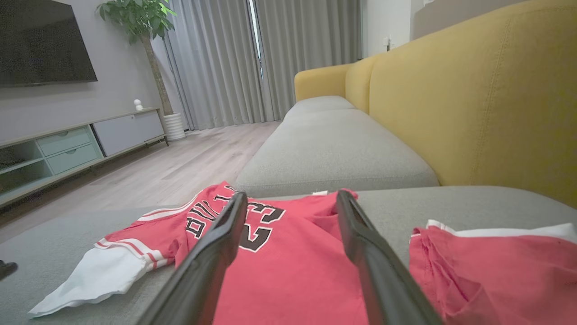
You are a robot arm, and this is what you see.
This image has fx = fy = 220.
**Check the photo: how much farther is pixel (320,58) than pixel (522,83)? Reply in plain English.**
Approximately 281.9 cm.

**distance camera pixel (436,65)
Reply in plain English.**
Approximately 59.3 cm.

**What's the distance from my viewpoint to pixel (80,176)? Reply in plain English.**
214.8 cm, roughly.

**Distance from pixel (80,176) to pixel (436,65)? Reply in plain English.**
The distance is about 294.9 cm.

